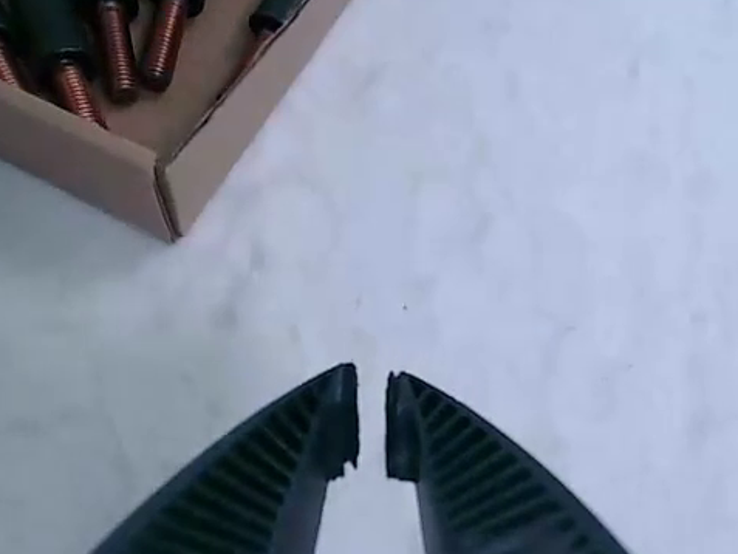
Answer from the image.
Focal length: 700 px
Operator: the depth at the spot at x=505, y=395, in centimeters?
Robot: 22.2
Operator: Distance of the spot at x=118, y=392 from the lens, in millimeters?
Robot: 208
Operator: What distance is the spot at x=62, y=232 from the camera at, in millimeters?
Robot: 226
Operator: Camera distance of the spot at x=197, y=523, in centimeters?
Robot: 9.2
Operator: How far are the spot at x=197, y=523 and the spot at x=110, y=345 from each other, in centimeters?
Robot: 13.3
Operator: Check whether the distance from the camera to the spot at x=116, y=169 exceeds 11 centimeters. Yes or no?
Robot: yes
